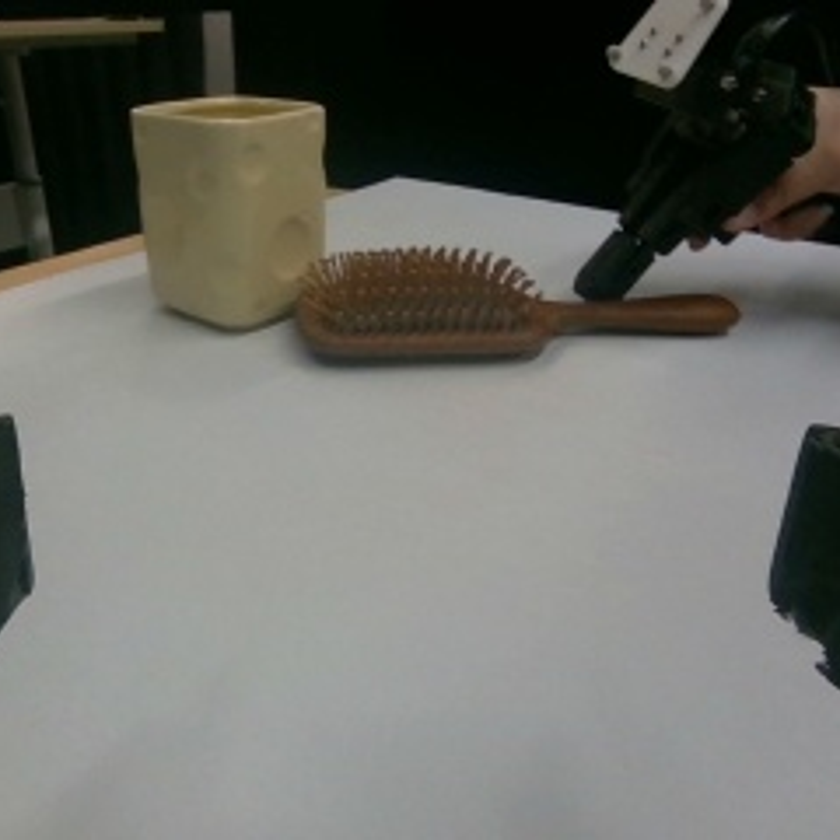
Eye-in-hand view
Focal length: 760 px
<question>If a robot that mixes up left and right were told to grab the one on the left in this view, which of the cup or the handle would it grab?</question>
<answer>The handle</answer>
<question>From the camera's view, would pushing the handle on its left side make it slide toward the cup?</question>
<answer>No</answer>
